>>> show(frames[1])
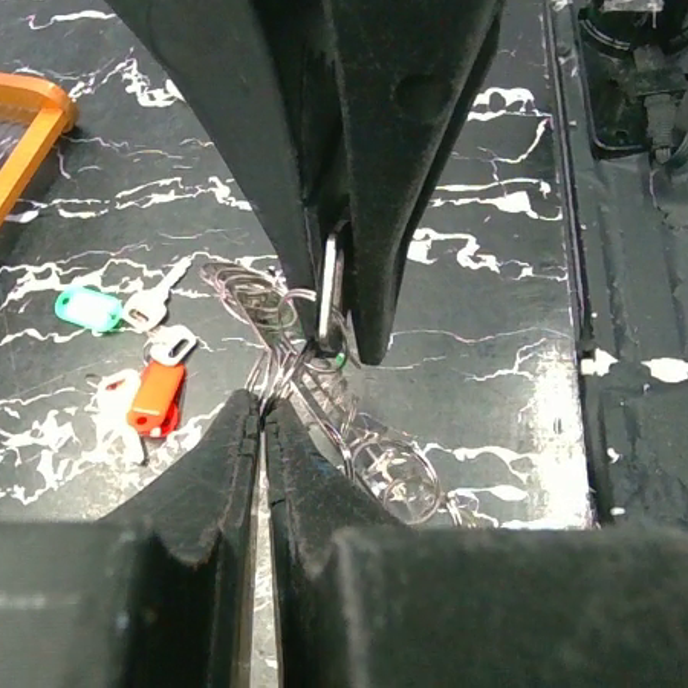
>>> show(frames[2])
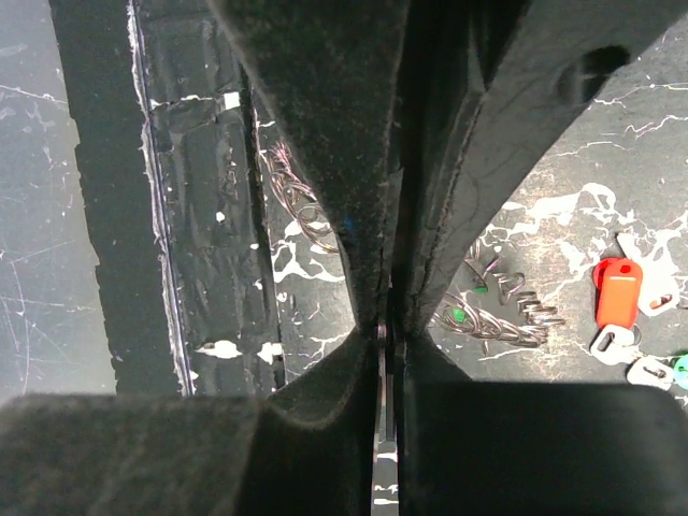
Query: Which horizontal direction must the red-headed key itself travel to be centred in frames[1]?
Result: Right
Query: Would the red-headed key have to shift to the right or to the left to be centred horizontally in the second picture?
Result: Left
